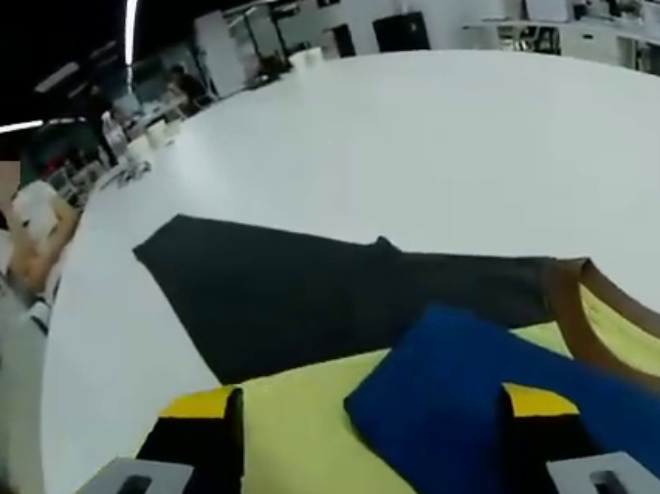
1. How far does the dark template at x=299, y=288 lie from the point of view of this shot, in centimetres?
23.5 centimetres.
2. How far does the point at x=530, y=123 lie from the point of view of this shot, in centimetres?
32.5 centimetres.
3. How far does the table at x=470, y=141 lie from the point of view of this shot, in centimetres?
32.7 centimetres.
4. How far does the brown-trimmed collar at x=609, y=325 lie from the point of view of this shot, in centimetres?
12.3 centimetres.
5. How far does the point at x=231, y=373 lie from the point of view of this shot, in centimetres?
19.5 centimetres.
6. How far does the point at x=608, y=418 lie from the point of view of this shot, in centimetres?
9.1 centimetres.
